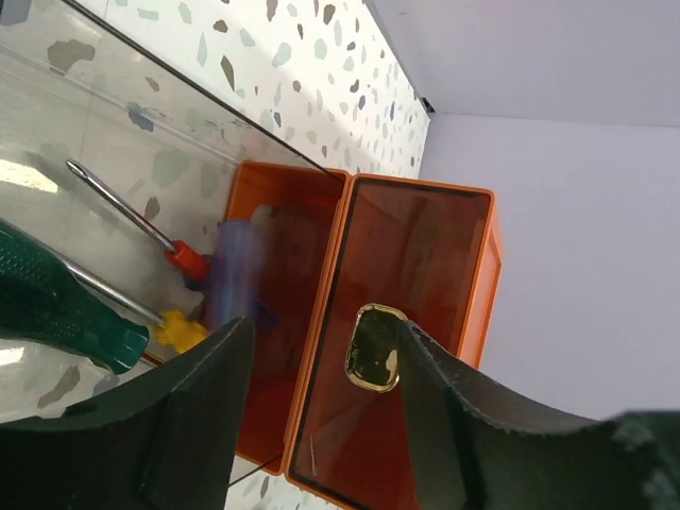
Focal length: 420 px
Between the surface at <140, 82> and the surface at <650, 79>, the object deeper in the scene is the surface at <650, 79>.
The segment joining the surface at <266, 152> and the surface at <265, 446> has a length of 7.0 inches.
Between the surface at <266, 152> and the surface at <265, 446>, the one that lies farther from the camera is the surface at <266, 152>.
A string stretched from the surface at <593, 45> to the surface at <28, 265> would measure 19.1 inches.
The surface at <358, 290> sits 8.3 inches from the camera.
The surface at <28, 265> sits 4.9 inches from the camera.
distance from the surface at <358, 290> to the surface at <650, 79> is roughly 17.7 inches
